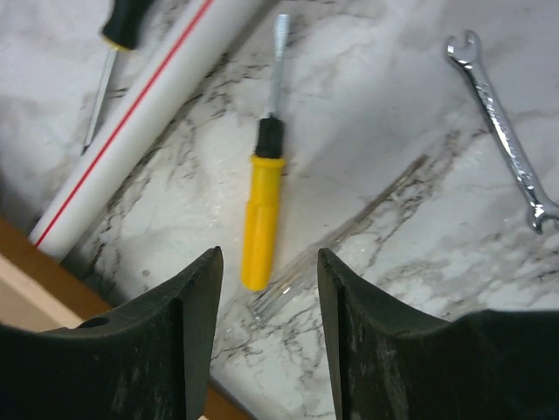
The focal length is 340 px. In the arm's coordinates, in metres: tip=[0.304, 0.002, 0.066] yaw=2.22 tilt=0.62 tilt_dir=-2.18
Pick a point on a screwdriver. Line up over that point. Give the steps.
Screwdriver: at (268, 162)
Spot straight below the gripper: (293, 219)
Offset right in the picture ≈ -0.008 m
Offset up in the picture ≈ 0.035 m
Picture right, in the arm's axes = (cos(yaw), sin(yaw)) = (cos(2.22), sin(2.22)) = (-0.605, 0.797)
Picture up, in the arm's axes = (-sin(yaw), cos(yaw)) = (-0.797, -0.605)
Move = offset right × picture right + offset up × picture up = -0.008 × (-0.605, 0.797) + 0.035 × (-0.797, -0.605) = (-0.023, -0.028) m
Target = tip + move = (0.304, 0.002) + (-0.023, -0.028) = (0.281, -0.026) m
Distance to move = √((-0.023)² + (-0.028)²) = 0.036 m
Lined up before the move (within 0.02 m)? 0.036 ≥ 0.02, so no
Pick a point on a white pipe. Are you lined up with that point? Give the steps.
White pipe: at (210, 24)
Spot straight below the gripper: (293, 219)
Offset right in the picture ≈ -0.031 m
Offset up in the picture ≈ 0.100 m
Picture right, in the arm's axes = (cos(yaw), sin(yaw)) = (cos(2.22), sin(2.22)) = (-0.605, 0.797)
Picture up, in the arm's axes = (-sin(yaw), cos(yaw)) = (-0.797, -0.605)
Move = offset right × picture right + offset up × picture up = -0.031 × (-0.605, 0.797) + 0.100 × (-0.797, -0.605) = (-0.061, -0.085) m
Target = tip + move = (0.304, 0.002) + (-0.061, -0.085) = (0.243, -0.083) m
Distance to move = √((-0.061)² + (-0.085)²) = 0.105 m
Lined up (within 0.02 m)? 0.105 ≥ 0.02, so no
